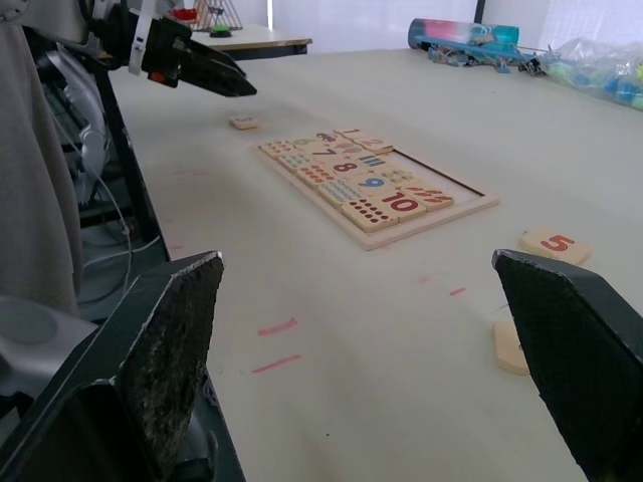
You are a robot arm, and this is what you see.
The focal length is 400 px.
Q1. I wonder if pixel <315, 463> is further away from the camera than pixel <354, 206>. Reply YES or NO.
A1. NO

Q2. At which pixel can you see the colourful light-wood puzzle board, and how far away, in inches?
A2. <374, 186>, 12.4 inches

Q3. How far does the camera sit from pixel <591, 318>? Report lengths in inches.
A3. 2.6 inches

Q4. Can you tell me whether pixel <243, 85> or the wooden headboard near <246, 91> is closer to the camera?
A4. wooden headboard not visible

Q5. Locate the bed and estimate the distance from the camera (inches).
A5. not in the image

